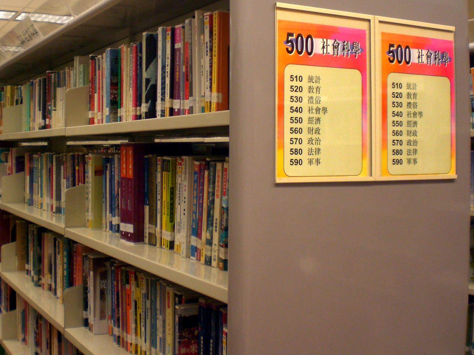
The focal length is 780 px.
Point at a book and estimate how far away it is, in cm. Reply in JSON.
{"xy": [220, 62], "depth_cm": 162.9}
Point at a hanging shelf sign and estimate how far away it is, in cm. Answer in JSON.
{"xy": [414, 101], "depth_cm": 160.9}
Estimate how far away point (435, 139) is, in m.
1.638
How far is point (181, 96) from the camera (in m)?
1.767
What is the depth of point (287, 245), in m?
1.469
